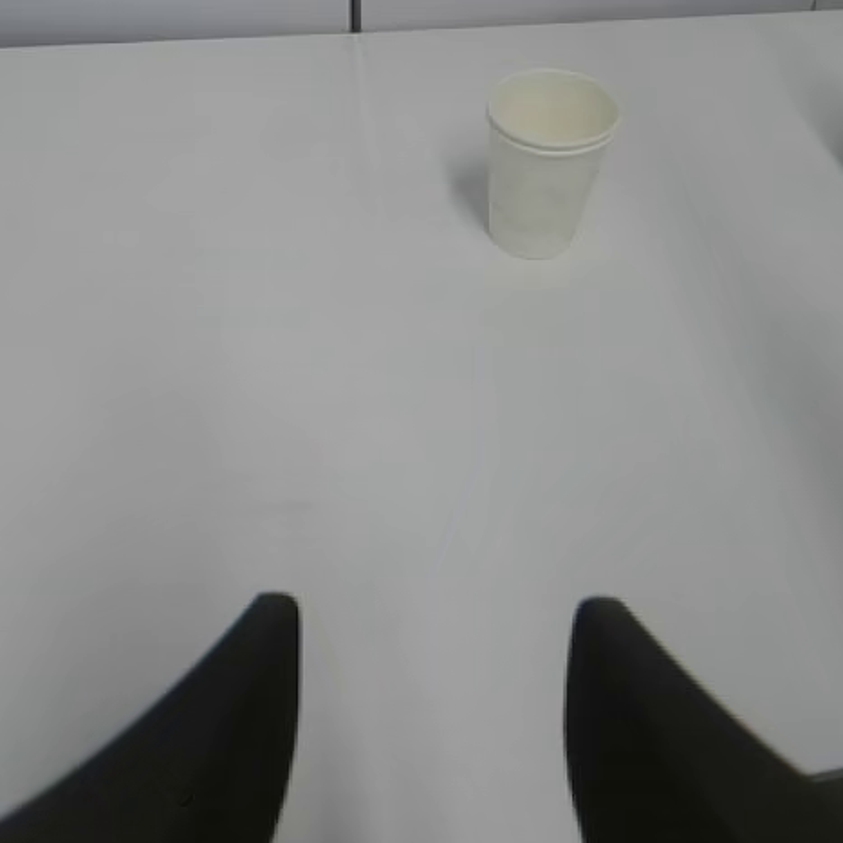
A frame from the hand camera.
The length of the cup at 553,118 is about 0.10m.
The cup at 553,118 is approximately 0.06m in width.
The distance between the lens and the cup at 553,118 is 0.51m.
